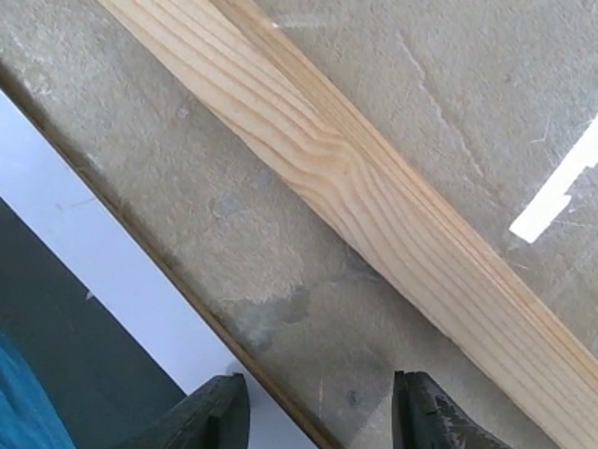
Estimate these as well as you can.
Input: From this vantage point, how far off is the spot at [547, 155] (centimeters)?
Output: 14.3
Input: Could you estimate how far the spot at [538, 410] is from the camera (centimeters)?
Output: 14.8
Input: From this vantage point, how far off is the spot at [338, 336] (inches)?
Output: 6.1
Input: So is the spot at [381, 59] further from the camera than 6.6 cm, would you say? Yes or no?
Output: yes
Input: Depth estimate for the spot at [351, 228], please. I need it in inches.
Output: 5.6
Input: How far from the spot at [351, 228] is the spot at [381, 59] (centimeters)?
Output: 3.6
